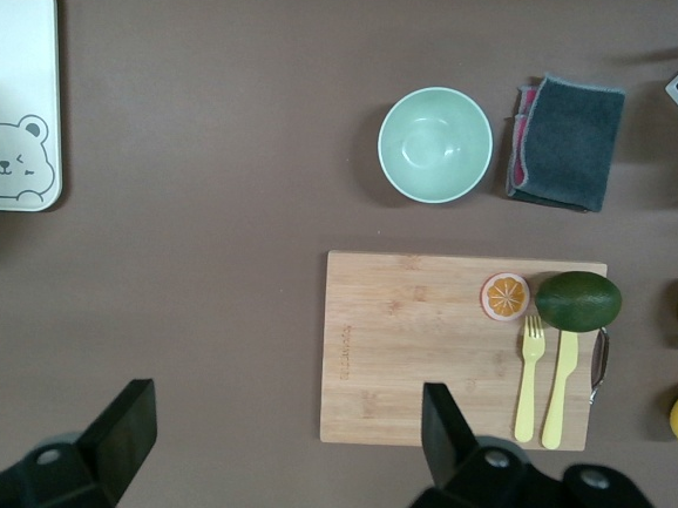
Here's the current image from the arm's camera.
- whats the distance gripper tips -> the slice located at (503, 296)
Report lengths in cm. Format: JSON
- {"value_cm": 43.0}
